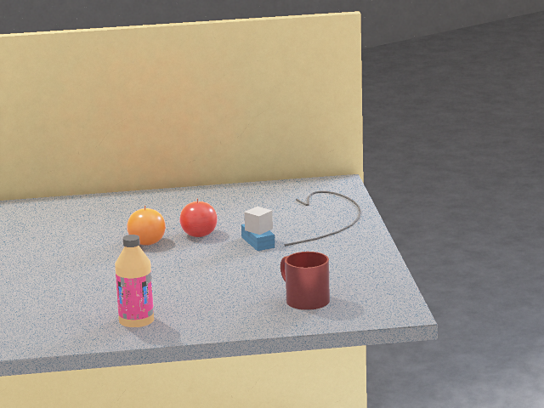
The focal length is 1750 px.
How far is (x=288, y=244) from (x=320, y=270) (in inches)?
12.71

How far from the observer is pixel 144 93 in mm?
3771

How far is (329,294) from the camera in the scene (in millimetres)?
3238

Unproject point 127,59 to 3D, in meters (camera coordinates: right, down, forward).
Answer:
(-0.309, -0.310, 3.739)

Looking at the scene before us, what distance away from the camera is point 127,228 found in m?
3.632

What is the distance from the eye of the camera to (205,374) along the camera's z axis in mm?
4021

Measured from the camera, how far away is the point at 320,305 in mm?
3217

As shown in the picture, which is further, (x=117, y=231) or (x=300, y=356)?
(x=300, y=356)

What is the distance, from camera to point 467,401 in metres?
4.191

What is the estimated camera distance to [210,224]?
11.622 ft

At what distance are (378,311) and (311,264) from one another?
0.533ft

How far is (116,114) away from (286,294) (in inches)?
29.44

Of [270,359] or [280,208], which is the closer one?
[280,208]

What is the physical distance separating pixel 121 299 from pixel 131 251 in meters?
0.094

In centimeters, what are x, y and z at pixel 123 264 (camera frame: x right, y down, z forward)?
(-26.6, 10.9, 313.1)

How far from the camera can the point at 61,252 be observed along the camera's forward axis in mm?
3516

